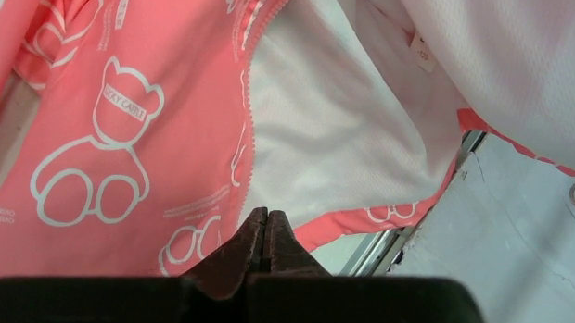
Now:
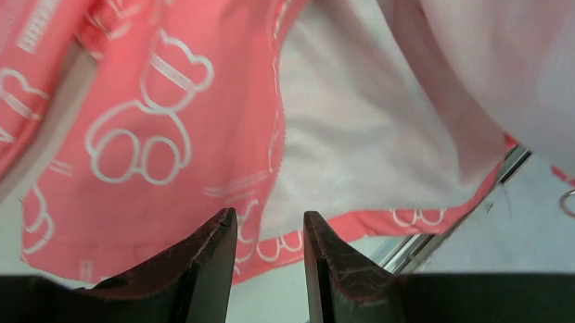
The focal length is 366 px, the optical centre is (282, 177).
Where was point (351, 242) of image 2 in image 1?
[329, 243]
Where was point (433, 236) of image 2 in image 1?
[404, 229]
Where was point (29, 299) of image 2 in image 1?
on the gripper
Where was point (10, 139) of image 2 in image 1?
out of view
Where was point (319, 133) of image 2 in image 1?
[290, 141]
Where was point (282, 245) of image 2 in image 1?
hidden
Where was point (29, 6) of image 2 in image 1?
out of view
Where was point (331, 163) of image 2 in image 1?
[304, 169]
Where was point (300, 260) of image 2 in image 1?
hidden
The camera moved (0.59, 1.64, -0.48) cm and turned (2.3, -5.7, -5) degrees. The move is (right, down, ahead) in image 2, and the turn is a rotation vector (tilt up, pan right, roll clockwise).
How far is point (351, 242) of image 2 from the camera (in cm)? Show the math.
Match in image 1: (329, 243)
Lens distortion: small
Corrected for the turn = (329, 243) rotated by (-2.3, 5.7, 5) degrees = (360, 265)
Shift in y = 265 - 242 = 23 px
Pixels from centre = 265 - 177 = 88 px
Depth = (focal length * move down - pixels from centre * move ahead) / shift = (366 * 1.64 - 88 * (-0.48)) / 23 = (600.24 - (-42.24)) / 23 = 642.48 / 23 = 27.9 cm
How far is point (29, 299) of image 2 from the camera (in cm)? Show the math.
Match in image 1: it moves with the camera, so can't triangulate
Depth by eye ~ 3.7 cm
